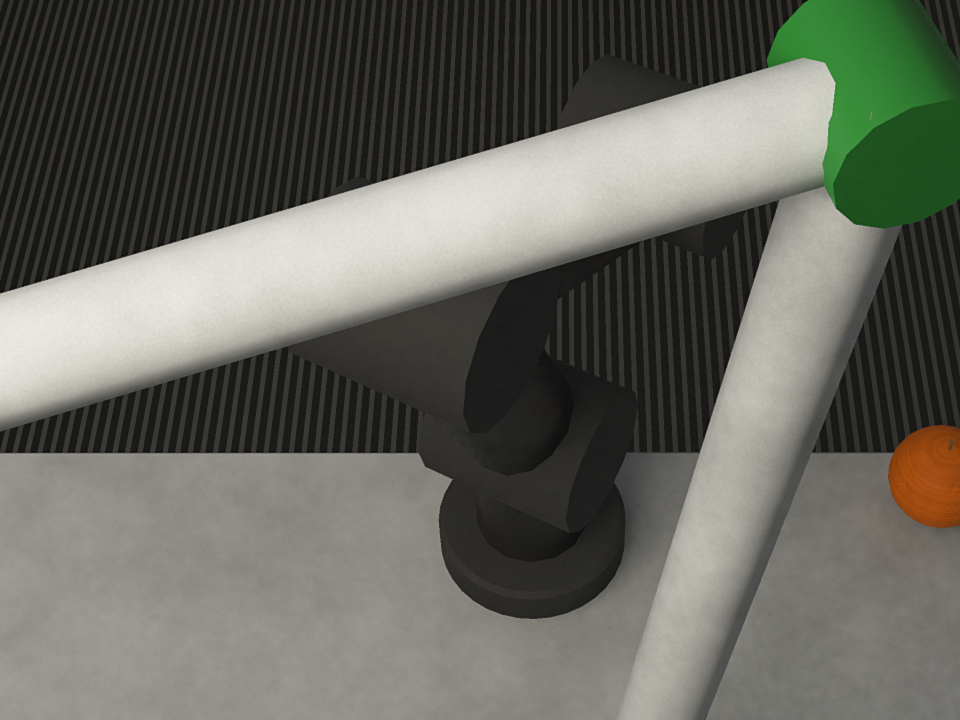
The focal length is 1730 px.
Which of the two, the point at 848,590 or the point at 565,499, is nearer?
the point at 565,499

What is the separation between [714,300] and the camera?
261.2 centimetres

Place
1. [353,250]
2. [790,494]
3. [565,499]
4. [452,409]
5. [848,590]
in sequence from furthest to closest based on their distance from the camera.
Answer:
[848,590]
[565,499]
[452,409]
[790,494]
[353,250]

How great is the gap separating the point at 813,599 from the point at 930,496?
0.109m

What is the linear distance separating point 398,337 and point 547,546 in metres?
0.378

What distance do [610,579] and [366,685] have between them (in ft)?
0.615

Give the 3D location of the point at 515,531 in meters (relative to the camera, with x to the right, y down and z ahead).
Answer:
(0.024, 0.117, 1.178)

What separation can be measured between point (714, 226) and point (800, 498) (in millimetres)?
274

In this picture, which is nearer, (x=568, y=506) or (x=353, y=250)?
(x=353, y=250)

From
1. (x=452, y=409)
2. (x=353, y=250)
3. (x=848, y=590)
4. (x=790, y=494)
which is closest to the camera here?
(x=353, y=250)

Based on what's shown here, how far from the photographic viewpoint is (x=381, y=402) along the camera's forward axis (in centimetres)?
251.9

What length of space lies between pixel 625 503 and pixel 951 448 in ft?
0.775

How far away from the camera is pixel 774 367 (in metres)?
0.623

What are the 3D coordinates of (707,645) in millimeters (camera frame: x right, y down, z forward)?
(101, 127, 767)

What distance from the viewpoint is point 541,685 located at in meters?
1.185

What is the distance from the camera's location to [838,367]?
626 millimetres

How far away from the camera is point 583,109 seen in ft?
3.562

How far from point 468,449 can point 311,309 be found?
0.544 m

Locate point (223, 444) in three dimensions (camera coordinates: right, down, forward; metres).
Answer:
(-0.369, 0.122, 2.484)

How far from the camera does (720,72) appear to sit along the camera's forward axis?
291.9 centimetres

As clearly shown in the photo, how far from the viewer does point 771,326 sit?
0.612 m

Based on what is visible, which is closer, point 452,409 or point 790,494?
point 790,494

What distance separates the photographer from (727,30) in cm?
298.3
